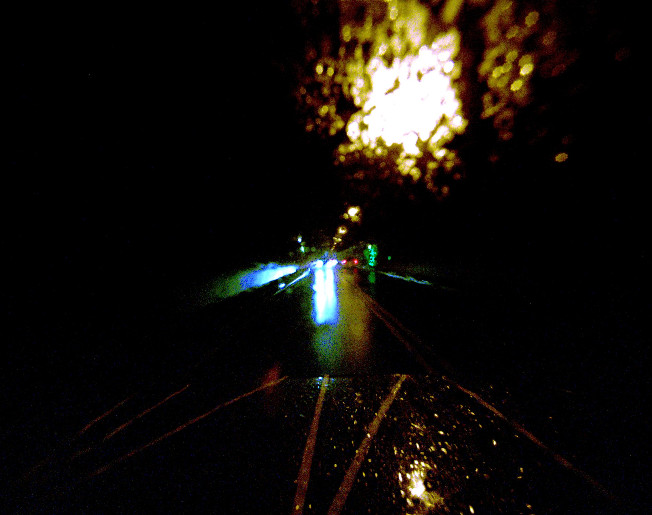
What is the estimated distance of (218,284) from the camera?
307 inches

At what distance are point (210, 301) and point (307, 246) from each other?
32873 mm

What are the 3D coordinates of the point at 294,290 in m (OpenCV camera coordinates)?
(-1.82, 1.65, 12.57)

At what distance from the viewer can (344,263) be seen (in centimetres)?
3251

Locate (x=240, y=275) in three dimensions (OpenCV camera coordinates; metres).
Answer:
(-3.69, 0.65, 9.70)

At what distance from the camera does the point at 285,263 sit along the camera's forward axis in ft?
67.5

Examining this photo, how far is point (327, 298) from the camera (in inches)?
379

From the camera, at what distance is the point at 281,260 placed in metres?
18.2

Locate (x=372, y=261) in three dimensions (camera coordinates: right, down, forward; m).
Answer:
(6.85, 0.17, 34.35)

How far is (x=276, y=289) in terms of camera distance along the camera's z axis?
463 inches

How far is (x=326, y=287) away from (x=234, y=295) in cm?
566

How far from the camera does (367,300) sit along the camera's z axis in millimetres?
9067

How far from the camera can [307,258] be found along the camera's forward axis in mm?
42638

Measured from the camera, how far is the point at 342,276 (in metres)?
20.7
